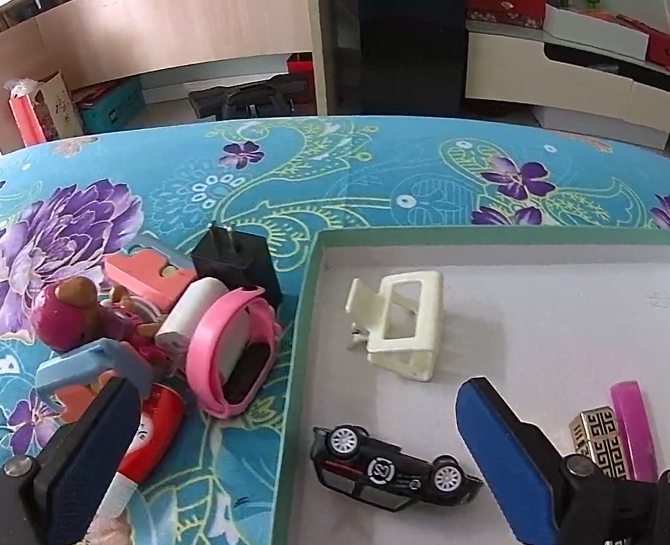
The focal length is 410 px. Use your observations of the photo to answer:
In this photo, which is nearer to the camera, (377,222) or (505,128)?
(377,222)

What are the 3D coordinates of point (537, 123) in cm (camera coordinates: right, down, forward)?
(77.5, -55.2, 131.1)

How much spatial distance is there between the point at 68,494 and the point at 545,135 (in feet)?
1.461

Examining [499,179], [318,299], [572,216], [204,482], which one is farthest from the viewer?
[499,179]

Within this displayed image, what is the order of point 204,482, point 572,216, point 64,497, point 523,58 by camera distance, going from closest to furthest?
point 64,497 < point 204,482 < point 572,216 < point 523,58

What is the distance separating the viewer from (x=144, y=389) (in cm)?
16.9

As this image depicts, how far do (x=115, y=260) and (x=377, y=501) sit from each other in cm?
22.1

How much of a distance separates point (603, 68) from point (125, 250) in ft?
4.904

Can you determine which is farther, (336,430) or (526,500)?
(336,430)

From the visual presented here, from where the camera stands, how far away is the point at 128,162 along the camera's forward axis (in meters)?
0.374

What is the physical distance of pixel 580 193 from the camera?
300 mm

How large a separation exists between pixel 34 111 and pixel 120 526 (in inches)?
56.14

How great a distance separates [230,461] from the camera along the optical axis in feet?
0.575

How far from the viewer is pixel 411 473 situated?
0.138 meters

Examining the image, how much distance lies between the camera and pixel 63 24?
1112mm

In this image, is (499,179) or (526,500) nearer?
(526,500)

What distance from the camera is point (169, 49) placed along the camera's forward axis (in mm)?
1251

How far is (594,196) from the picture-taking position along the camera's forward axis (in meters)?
0.296

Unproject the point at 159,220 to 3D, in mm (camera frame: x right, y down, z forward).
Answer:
(-140, -42, 300)

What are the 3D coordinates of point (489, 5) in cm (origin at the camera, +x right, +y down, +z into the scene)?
(55.3, -89.9, 108.5)

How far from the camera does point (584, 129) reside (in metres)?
1.235

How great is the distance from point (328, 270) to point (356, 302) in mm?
59

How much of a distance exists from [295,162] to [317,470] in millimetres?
259
